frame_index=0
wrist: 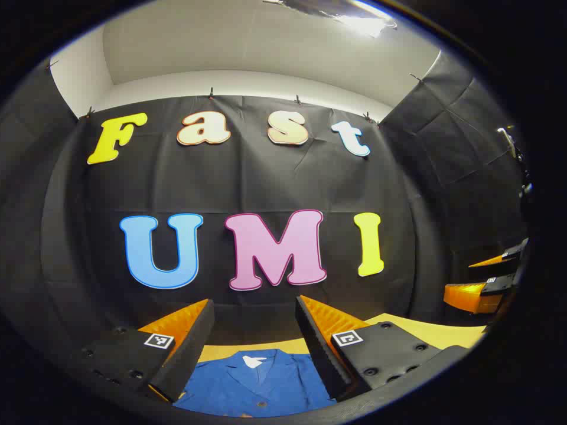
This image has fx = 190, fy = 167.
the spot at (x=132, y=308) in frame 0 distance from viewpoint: 487 mm
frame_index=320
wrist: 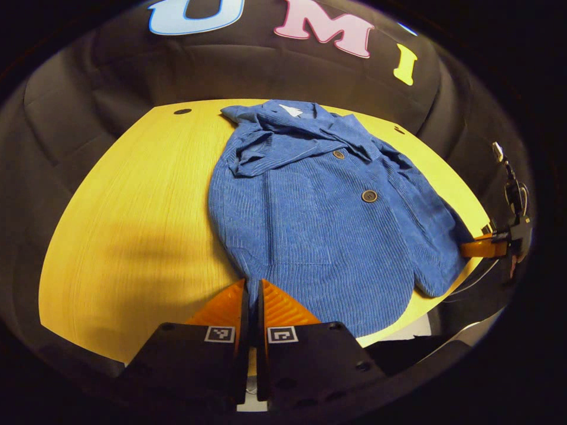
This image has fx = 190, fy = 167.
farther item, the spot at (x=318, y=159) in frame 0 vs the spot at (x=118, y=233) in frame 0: the spot at (x=318, y=159) in frame 0
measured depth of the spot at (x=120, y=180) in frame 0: 556 mm
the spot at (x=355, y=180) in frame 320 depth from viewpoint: 260 mm
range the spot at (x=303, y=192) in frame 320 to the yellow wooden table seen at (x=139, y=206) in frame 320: 207 mm
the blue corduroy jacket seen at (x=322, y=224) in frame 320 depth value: 206 mm
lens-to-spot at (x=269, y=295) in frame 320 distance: 115 mm
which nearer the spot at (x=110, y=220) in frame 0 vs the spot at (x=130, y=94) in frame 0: the spot at (x=110, y=220) in frame 0
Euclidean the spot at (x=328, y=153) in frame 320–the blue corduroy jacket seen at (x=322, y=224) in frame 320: 165 mm
